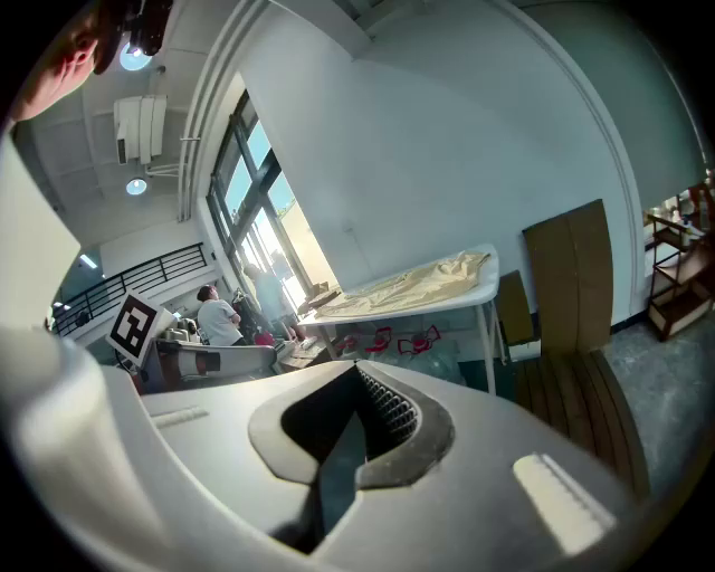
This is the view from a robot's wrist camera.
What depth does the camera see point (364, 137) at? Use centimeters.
Close to 98.2 centimeters.
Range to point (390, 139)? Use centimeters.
About 90.5 centimeters.
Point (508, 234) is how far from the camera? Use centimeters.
Somewhere near 76.4 centimeters.
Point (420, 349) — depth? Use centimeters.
Somewhere near 72.9 centimeters.
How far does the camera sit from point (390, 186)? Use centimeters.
I'd estimate 104.0 centimeters.
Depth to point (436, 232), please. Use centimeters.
About 99.9 centimeters.
